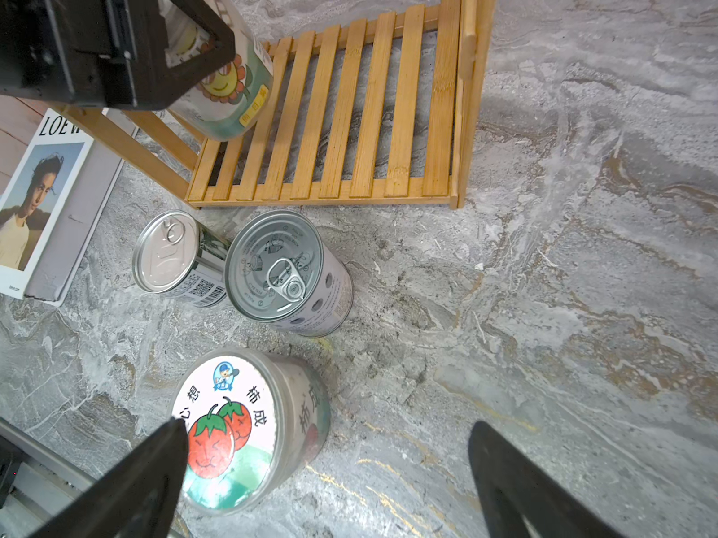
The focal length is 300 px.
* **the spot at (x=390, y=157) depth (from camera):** 27 cm
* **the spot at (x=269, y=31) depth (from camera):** 41 cm
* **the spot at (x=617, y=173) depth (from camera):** 25 cm
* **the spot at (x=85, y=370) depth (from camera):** 31 cm
